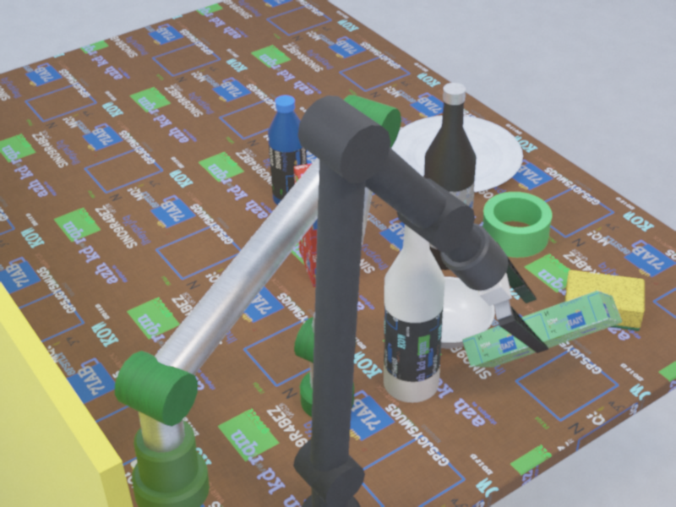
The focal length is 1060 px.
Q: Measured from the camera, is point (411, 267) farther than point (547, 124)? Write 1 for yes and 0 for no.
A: 0
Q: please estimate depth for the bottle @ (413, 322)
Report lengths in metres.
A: From where the picture was taken, the bottle @ (413, 322) is about 1.33 m away.
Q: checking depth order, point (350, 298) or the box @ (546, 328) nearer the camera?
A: Of point (350, 298) and the box @ (546, 328), the one in front from the camera's view is point (350, 298).
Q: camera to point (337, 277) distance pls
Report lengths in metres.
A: By my estimate, point (337, 277) is 1.00 m from the camera.
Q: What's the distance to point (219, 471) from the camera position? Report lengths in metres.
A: From where the picture was taken, point (219, 471) is about 1.34 m away.
